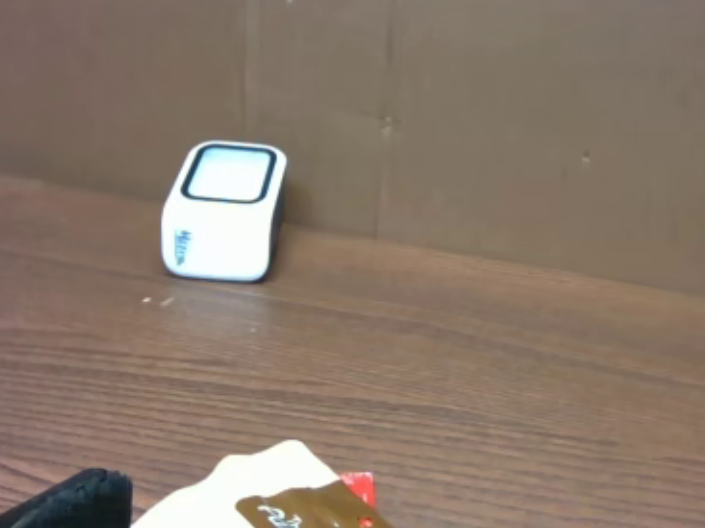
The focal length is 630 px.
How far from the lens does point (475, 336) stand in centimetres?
48.2

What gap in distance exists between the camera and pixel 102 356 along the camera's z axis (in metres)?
0.44

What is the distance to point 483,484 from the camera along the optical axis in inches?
13.43

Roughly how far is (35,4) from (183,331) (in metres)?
0.42

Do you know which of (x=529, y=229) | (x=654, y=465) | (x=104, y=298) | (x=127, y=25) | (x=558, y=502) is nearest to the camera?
(x=558, y=502)

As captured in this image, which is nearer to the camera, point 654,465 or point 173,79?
point 654,465

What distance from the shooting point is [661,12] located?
1.597ft

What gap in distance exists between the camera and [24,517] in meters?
0.08

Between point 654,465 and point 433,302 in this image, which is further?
point 433,302

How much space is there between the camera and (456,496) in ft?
1.09

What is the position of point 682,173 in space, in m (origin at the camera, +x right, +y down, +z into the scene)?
(0.297, -0.082, 0.528)

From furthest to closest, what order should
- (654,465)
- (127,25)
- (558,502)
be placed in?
(127,25) → (654,465) → (558,502)

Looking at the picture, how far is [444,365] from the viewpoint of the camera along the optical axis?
445 mm

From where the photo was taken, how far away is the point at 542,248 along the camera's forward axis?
597 millimetres

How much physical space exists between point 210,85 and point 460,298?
1.088 ft

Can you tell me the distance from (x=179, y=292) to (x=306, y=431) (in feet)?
0.66

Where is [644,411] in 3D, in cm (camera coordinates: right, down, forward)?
(19.9, 10.1, 40.1)

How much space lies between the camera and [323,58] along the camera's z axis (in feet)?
1.96

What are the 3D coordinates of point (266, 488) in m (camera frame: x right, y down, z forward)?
(-0.041, 0.111, 0.312)

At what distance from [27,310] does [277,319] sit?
0.18 meters

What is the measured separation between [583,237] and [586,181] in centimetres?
5.5

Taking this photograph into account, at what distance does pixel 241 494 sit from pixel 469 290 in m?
0.31

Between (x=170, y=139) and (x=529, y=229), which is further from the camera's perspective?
(x=170, y=139)
